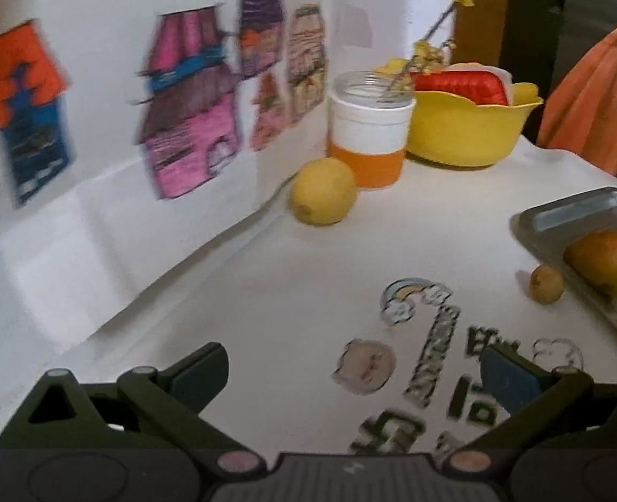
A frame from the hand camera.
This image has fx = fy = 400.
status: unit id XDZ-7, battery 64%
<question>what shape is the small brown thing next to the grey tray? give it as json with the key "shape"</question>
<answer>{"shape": "round"}</answer>
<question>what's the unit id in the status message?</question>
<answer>XDZ-7</answer>
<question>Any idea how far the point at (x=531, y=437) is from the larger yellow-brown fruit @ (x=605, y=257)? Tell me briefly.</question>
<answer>The estimated distance from the larger yellow-brown fruit @ (x=605, y=257) to the point at (x=531, y=437) is 26 cm.</answer>
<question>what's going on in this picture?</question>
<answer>a gripper is over a white table with a yellow fruit, a jar with a white and orange wrap, a yellow bowl, a grey tray and some flat cartoon-like pictures, next to a white wall with colorful house drawings.</answer>
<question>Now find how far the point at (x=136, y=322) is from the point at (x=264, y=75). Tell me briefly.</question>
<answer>Measured point to point, the point at (x=264, y=75) and the point at (x=136, y=322) are 19 cm apart.</answer>
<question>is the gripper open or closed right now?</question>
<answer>it's open</answer>
